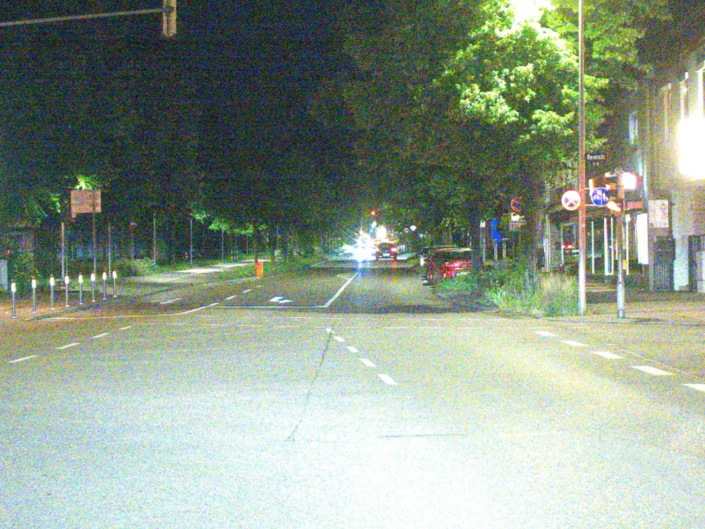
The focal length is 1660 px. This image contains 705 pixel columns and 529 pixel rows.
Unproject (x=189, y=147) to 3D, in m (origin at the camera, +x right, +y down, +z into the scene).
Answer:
(-6.90, -4.93, 70.26)

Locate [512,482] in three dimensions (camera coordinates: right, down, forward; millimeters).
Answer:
(1042, 1415, 10871)

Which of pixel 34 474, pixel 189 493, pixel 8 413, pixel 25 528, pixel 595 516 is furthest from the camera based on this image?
pixel 8 413

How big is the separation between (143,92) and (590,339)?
3941cm

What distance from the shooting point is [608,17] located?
39.9 meters

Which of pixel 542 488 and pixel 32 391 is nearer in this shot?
pixel 542 488

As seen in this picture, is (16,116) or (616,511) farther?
(16,116)

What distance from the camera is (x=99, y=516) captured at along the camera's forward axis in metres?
9.27

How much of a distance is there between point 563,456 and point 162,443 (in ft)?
9.91

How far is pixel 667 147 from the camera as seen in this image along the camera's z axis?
51.1m

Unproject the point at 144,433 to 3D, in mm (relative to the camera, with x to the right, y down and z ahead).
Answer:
(-1680, 1352, 13379)

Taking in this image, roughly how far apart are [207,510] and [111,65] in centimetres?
5219

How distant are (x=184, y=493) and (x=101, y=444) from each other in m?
2.47

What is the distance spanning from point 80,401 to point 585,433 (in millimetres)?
5075

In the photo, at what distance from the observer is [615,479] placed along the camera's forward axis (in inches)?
432

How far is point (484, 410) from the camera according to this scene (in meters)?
15.6

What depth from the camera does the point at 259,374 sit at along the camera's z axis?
19.9 meters

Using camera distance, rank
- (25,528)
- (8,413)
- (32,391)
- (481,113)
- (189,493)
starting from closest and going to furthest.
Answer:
(25,528) → (189,493) → (8,413) → (32,391) → (481,113)

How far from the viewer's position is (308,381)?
18.9m

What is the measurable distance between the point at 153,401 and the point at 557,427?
13.7 ft

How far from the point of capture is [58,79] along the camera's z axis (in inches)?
2244

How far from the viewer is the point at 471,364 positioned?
2203 cm

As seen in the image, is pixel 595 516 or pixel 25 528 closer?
pixel 25 528
